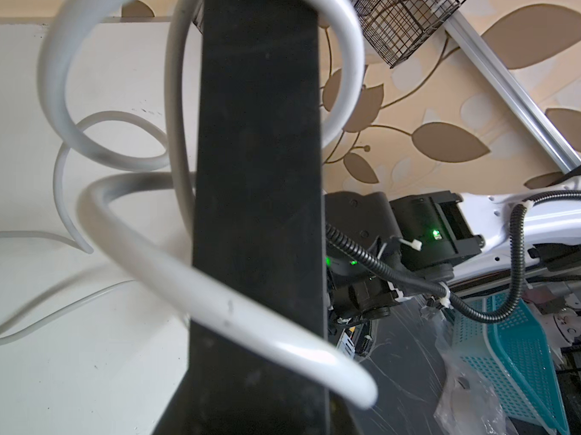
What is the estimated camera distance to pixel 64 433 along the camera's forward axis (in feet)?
0.94

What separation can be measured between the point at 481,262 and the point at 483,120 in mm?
442

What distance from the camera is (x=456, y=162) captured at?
0.70 metres

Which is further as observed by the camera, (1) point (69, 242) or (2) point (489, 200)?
(1) point (69, 242)

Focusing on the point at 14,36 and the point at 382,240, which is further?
the point at 14,36

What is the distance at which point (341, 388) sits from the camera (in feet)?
0.21

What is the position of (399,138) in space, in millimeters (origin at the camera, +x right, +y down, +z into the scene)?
(262, -182, 734)

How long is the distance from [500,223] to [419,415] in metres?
0.51

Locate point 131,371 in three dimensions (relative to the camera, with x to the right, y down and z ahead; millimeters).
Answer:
(-204, 184, 348)

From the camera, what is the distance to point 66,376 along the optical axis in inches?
12.02

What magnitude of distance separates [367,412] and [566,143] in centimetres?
59.2

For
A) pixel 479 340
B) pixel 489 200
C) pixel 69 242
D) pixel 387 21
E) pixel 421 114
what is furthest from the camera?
pixel 479 340

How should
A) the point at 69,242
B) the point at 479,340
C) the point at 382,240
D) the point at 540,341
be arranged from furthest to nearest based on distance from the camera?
the point at 540,341, the point at 479,340, the point at 69,242, the point at 382,240

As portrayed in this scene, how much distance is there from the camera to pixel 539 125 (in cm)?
58.8

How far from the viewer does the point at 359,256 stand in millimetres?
224

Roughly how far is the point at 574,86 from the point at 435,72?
0.22 metres

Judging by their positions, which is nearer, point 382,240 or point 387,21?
point 382,240

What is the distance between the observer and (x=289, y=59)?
2.65 inches

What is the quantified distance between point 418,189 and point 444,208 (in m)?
0.52

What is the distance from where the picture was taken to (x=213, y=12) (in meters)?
0.07

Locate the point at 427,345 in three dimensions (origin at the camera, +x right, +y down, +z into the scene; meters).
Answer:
(0.337, 0.299, 0.769)

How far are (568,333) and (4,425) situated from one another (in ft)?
5.27

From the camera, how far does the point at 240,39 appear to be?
0.07 metres
